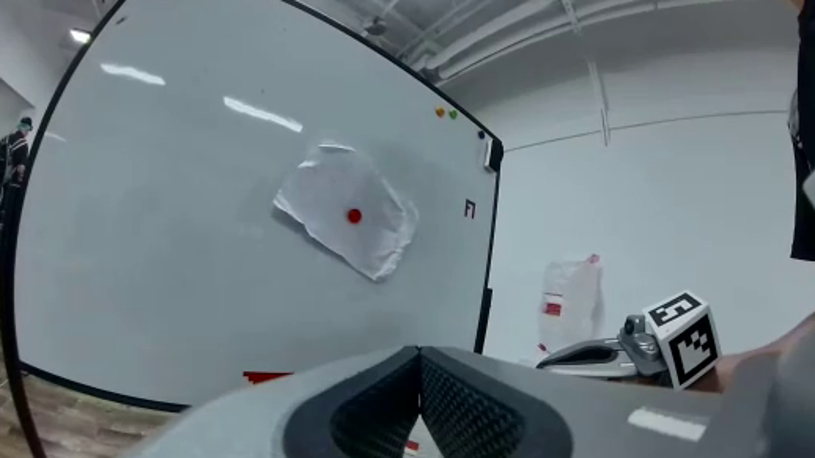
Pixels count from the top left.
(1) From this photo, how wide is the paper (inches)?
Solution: 11.5 inches
